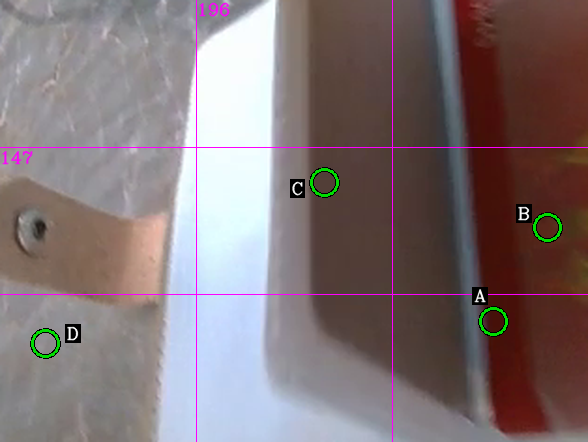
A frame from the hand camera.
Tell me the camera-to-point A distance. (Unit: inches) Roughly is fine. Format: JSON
{"answer_in": 4}
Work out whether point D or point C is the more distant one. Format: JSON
{"answer": "point D"}
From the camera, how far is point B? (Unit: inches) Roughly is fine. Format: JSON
{"answer_in": 4}
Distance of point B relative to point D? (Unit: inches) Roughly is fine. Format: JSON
{"answer_in": 6}
